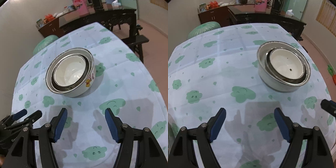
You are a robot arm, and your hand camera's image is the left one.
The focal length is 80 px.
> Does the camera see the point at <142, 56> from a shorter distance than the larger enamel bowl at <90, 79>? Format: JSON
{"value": false}
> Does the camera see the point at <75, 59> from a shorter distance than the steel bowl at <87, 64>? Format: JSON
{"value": false}
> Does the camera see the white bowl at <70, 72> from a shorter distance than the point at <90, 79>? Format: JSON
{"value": false}
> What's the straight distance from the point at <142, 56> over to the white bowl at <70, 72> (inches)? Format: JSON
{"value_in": 40.4}
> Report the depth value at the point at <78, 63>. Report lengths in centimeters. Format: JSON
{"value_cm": 25.2}
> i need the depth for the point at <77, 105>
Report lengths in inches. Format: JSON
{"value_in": 8.9}
